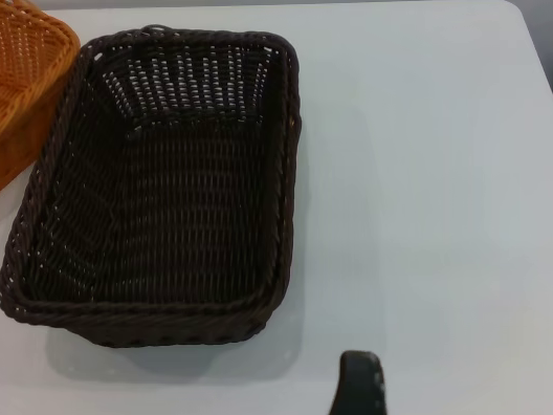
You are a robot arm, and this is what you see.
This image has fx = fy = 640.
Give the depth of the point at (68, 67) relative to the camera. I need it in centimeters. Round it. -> 62
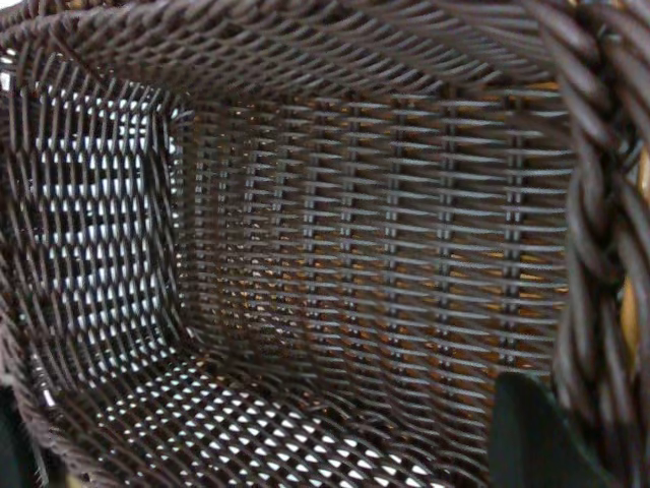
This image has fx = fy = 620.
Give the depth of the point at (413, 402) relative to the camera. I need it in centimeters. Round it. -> 28
